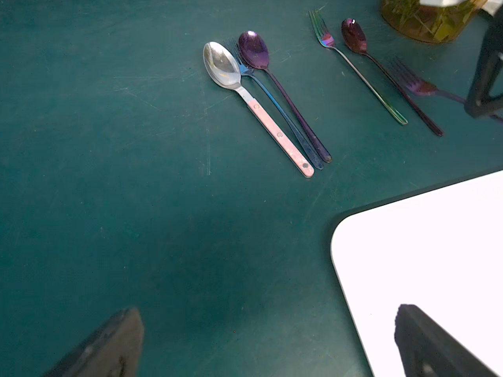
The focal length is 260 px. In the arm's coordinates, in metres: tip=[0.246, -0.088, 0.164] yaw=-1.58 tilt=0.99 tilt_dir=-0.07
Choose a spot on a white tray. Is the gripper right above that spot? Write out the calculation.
White tray: pixel (500, 250)
Going straight down, the gripper lands at: (253, 312)
Error right in the picture ≈ 0.252 m
Error up in the picture ≈ 0.051 m
Picture right, in the arm's axes = (cos(yaw), sin(yaw)) = (cos(-1.58), sin(-1.58)) = (-0.009, -1.000)
Picture up, in the arm's axes = (-sin(yaw), cos(yaw)) = (1.000, -0.009)
Move = error right × picture right + error up × picture up = 0.252 × (-0.009, -1.000) + 0.051 × (1.000, -0.009) = (0.049, -0.252) m
Goal = tip + move = (0.246, -0.088) + (0.049, -0.252) = (0.295, -0.340) m
Length of the move = √(0.049² + (-0.252)²) = 0.257 m
Lined up (within 0.02 m)? 0.257 ≥ 0.02, so no
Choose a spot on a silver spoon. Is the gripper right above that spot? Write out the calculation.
Silver spoon: pixel (222, 66)
Going straight down, the gripper lands at: (253, 312)
Error right in the picture ≈ -0.046 m
Error up in the picture ≈ 0.253 m
Picture right, in the arm's axes = (cos(yaw), sin(yaw)) = (cos(-1.58), sin(-1.58)) = (-0.009, -1.000)
Picture up, in the arm's axes = (-sin(yaw), cos(yaw)) = (1.000, -0.009)
Move = error right × picture right + error up × picture up = -0.046 × (-0.009, -1.000) + 0.253 × (1.000, -0.009) = (0.253, 0.044) m
Goal = tip + move = (0.246, -0.088) + (0.253, 0.044) = (0.499, -0.044) m
Length of the move = √(0.253² + 0.044²) = 0.257 m
Lined up (within 0.02 m)? 0.257 ≥ 0.02, so no
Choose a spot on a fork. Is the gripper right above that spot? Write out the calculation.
Fork: pixel (317, 20)
Going straight down, the gripper lands at: (253, 312)
Error right in the picture ≈ 0.091 m
Error up in the picture ≈ 0.379 m
Picture right, in the arm's axes = (cos(yaw), sin(yaw)) = (cos(-1.58), sin(-1.58)) = (-0.009, -1.000)
Picture up, in the arm's axes = (-sin(yaw), cos(yaw)) = (1.000, -0.009)
Move = error right × picture right + error up × picture up = 0.091 × (-0.009, -1.000) + 0.379 × (1.000, -0.009) = (0.378, -0.094) m
Goal = tip + move = (0.246, -0.088) + (0.378, -0.094) = (0.624, -0.182) m
Length of the move = √(0.378² + (-0.094)²) = 0.390 m
Lined up (within 0.02 m)? 0.390 ≥ 0.02, so no
